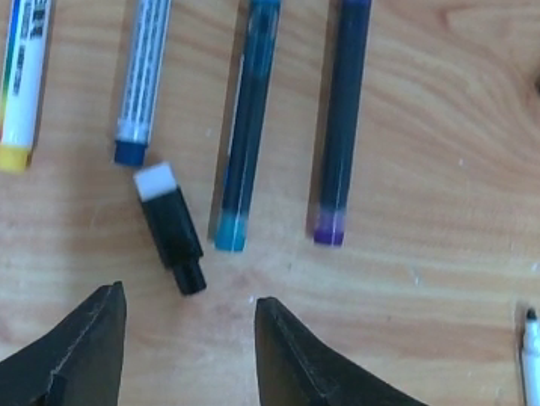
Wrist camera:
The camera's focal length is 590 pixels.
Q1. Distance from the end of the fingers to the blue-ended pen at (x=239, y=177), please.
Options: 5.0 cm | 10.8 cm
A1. 5.0 cm

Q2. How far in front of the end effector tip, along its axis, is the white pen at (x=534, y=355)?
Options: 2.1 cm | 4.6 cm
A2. 2.1 cm

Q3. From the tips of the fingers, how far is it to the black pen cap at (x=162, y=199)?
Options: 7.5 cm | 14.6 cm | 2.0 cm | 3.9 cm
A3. 3.9 cm

